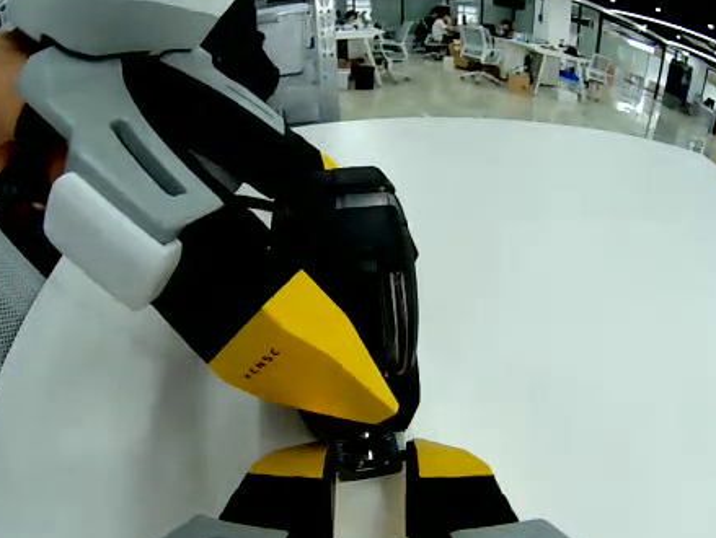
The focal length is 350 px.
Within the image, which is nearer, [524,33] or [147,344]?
[147,344]

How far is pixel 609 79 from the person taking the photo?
335.8cm

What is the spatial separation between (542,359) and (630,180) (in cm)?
32.9

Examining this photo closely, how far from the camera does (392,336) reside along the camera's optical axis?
9.9 cm

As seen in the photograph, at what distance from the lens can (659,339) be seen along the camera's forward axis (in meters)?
0.150

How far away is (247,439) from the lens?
13.1 centimetres

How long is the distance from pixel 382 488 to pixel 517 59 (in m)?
4.879

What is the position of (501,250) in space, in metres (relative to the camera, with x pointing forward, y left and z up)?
(0.219, -0.096, 0.013)

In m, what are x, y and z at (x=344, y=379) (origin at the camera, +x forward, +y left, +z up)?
(0.077, 0.003, -0.025)

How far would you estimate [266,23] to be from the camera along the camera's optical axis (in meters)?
0.842

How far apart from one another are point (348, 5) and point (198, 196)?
19.054ft

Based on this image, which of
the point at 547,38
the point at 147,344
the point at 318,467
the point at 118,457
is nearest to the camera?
the point at 318,467

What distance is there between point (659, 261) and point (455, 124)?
12.42 inches

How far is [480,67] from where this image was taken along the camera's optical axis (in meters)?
3.874

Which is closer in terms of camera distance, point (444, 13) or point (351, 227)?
point (351, 227)

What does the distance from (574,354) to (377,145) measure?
294 millimetres

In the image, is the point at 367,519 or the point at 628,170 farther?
the point at 628,170

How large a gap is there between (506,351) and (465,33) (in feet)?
17.072

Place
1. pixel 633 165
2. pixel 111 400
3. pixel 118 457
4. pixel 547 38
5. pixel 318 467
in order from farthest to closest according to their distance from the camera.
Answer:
1. pixel 547 38
2. pixel 633 165
3. pixel 111 400
4. pixel 118 457
5. pixel 318 467

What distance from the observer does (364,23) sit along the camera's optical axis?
389.8 centimetres

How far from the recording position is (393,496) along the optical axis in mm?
112

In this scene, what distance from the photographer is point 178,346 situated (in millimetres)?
169

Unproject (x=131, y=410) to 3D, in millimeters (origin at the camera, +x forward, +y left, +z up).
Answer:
(138, 116, -71)
